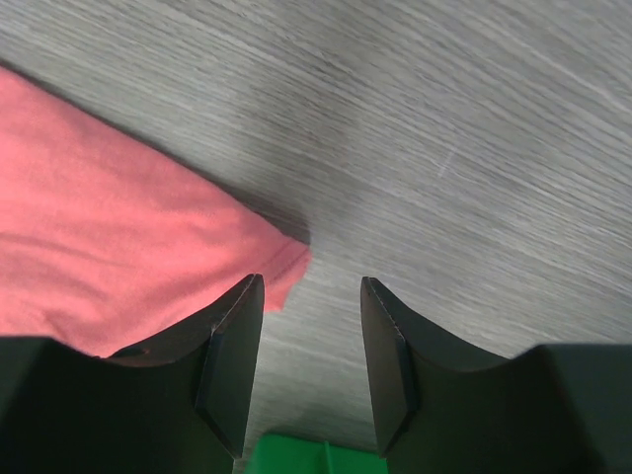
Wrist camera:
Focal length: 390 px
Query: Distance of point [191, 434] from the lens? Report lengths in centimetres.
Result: Maybe 6.8 cm.
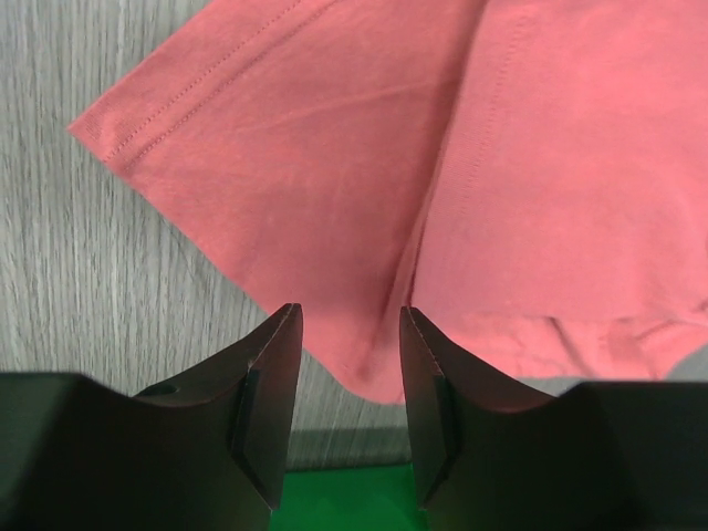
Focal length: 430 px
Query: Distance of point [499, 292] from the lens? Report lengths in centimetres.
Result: Maybe 21.3 cm.
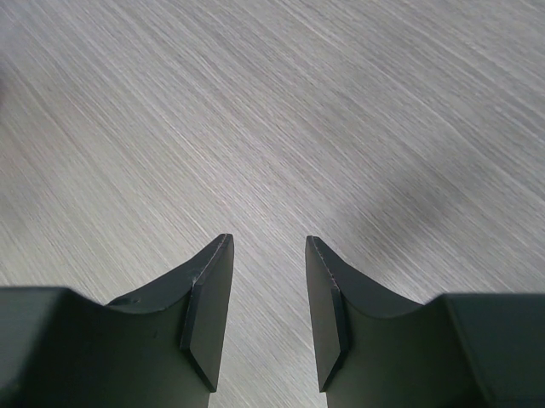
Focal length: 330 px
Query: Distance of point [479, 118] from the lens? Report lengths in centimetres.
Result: Maybe 25.6 cm.
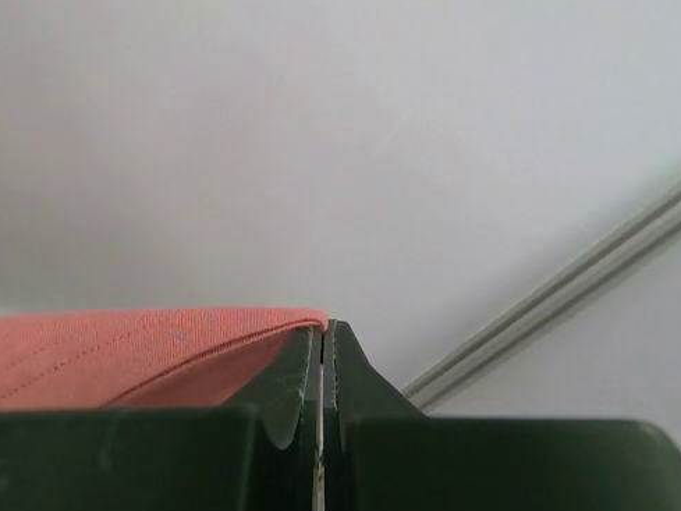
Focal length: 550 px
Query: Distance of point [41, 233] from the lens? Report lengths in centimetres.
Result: Maybe 54.2 cm.
